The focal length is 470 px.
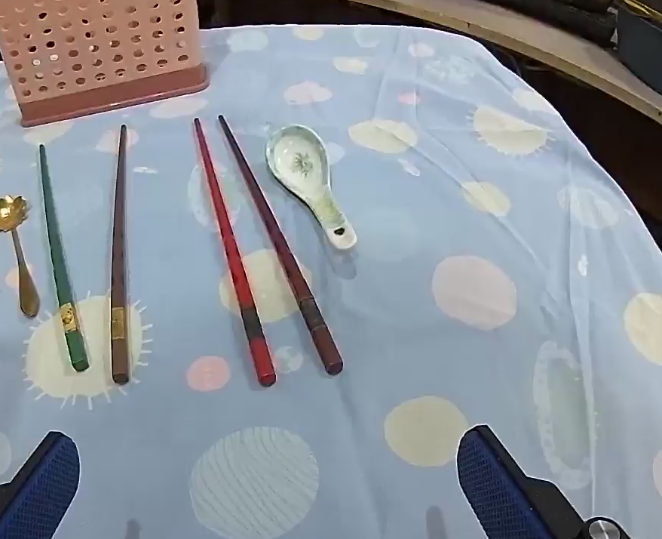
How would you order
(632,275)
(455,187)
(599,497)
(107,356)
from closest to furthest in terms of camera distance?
(599,497)
(107,356)
(632,275)
(455,187)

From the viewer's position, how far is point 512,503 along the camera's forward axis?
0.082 m

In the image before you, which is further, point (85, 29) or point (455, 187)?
point (85, 29)

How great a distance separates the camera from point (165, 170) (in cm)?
29.8

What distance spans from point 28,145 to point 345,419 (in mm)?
345

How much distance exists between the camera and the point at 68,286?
0.712 feet

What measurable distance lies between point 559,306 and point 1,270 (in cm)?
31.5

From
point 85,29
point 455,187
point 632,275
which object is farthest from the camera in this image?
point 85,29

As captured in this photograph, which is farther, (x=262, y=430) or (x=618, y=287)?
(x=618, y=287)

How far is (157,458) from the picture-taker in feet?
0.526

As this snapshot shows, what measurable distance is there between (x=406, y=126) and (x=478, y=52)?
20.9 cm

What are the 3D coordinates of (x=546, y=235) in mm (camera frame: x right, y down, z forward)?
(132, -22, 264)

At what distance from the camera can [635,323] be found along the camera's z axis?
0.219m

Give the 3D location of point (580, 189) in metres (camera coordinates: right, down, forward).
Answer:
(0.182, -0.060, 0.301)

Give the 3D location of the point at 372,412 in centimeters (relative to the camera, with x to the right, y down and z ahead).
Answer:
(1.7, 5.7, 18.2)

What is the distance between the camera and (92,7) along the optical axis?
30.3 cm

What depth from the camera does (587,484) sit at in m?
0.157

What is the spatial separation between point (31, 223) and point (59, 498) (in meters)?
0.233

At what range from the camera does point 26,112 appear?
1.158ft

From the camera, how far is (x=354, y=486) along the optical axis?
0.158 m

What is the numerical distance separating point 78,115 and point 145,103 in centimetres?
6.3

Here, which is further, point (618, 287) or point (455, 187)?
point (455, 187)

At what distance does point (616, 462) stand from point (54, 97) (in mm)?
480
